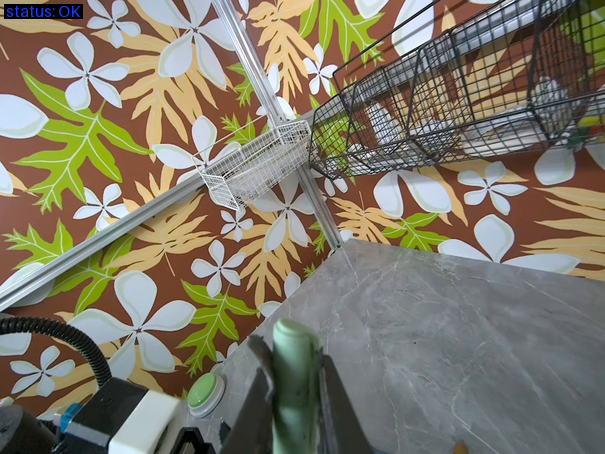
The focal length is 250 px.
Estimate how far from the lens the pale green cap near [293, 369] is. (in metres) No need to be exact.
0.08 metres
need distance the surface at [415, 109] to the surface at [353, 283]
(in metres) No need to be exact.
0.40 metres
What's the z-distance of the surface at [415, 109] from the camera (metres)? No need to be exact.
0.46 metres
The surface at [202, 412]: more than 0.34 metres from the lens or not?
yes
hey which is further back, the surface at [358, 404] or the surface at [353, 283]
the surface at [353, 283]
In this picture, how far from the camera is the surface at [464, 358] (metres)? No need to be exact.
0.41 metres
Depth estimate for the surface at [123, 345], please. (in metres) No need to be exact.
0.59 metres
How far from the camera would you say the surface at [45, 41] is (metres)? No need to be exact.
0.48 metres
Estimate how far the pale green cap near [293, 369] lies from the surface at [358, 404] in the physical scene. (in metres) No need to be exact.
0.42 metres
